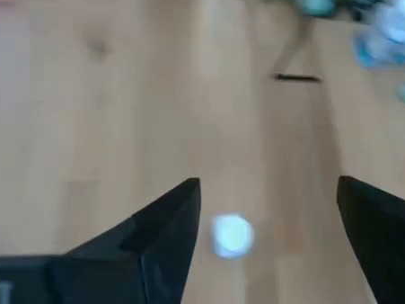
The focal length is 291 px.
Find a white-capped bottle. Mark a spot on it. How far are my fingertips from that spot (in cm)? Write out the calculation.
Where the fingertips would meet: at (271, 187), depth ≈ 10.9 cm
White-capped bottle: at (231, 234), depth ≈ 32.5 cm
Ahead = object depth - fingertip depth = 32.5 - 10.9 = 21.6 cm
Right of the fingertips ≈ -2.5 cm
Down from the fingertips ≈ 8.9 cm
Distance = √(ahead² + right² + down²) = √(21.6² + (-2.5)² + 8.9²) = 23.5 cm
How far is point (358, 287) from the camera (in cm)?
41.9
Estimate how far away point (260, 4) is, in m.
0.58
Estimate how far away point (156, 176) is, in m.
0.41
